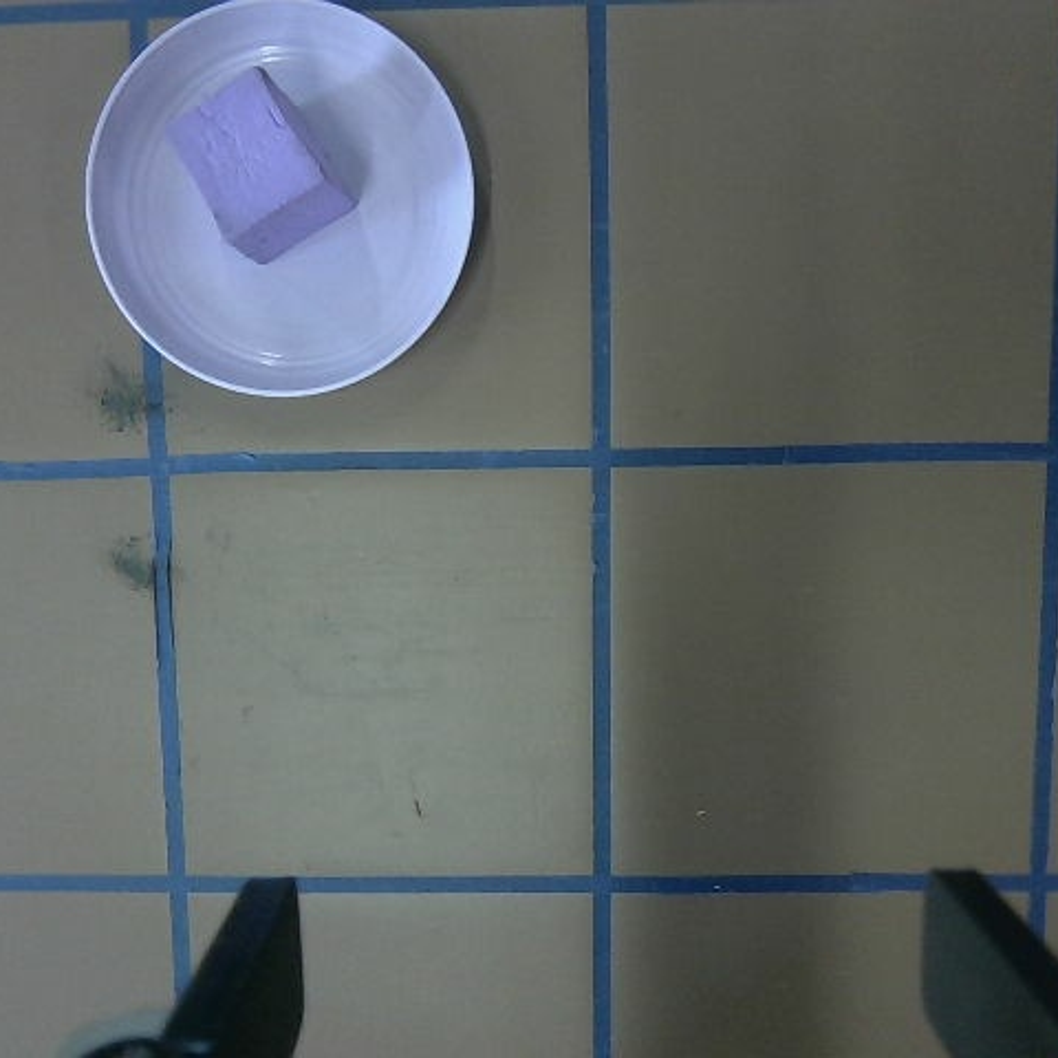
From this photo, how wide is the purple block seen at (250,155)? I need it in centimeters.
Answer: about 5.7 centimeters
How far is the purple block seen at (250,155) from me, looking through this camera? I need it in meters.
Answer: about 0.477 meters
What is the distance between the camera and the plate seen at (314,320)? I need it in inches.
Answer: about 21.4 inches
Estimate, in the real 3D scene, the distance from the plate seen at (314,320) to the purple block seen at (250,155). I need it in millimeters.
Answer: about 93 millimeters
